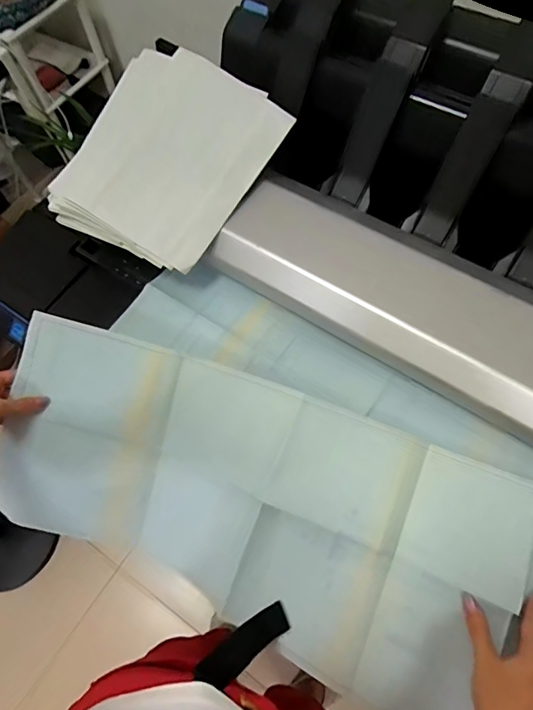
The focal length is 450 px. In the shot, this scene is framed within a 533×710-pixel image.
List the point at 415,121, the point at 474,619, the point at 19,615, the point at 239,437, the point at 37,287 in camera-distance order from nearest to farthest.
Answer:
the point at 474,619, the point at 239,437, the point at 415,121, the point at 37,287, the point at 19,615

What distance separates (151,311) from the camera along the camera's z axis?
27.84 inches

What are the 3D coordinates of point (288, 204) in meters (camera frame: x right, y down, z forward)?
(0.035, -0.235, 0.709)

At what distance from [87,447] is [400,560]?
445 millimetres

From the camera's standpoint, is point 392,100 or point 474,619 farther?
point 392,100

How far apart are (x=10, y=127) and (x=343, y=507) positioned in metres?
1.305

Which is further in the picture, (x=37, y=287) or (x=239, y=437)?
(x=37, y=287)

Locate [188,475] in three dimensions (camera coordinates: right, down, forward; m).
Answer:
(-0.109, 0.167, 0.627)

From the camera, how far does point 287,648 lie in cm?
54.0

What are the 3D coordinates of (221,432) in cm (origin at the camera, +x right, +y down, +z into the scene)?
(-6.0, 10.5, 61.4)

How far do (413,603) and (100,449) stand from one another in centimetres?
45.2

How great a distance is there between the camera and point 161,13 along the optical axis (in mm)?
1213

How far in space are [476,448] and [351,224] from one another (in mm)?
387

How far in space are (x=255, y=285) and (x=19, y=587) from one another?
1291 millimetres

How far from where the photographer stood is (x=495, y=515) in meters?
0.524

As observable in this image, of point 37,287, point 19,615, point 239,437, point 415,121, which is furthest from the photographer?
point 19,615

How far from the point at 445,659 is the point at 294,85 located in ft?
2.673

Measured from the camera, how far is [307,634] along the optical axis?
0.537 m

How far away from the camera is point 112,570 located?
139.5 centimetres

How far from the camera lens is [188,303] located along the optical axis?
0.705m

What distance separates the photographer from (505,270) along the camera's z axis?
69.4 cm

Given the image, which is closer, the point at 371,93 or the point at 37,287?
the point at 371,93

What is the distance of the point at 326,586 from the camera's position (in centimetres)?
54.2
